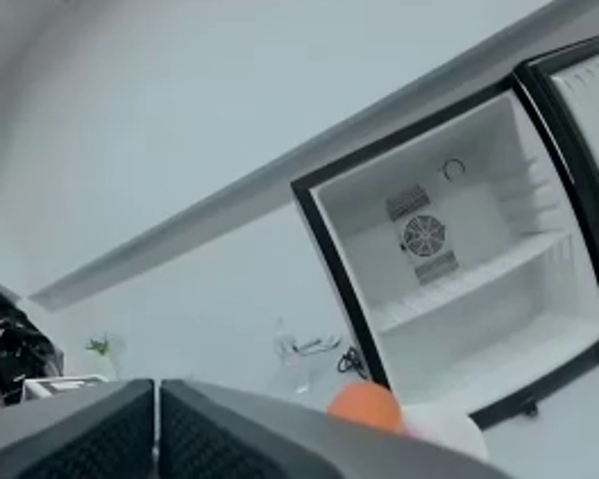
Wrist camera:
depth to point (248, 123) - 1.33 m.
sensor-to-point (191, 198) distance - 1.43 m.
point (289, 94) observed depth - 1.28 m.
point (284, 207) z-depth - 1.46 m.
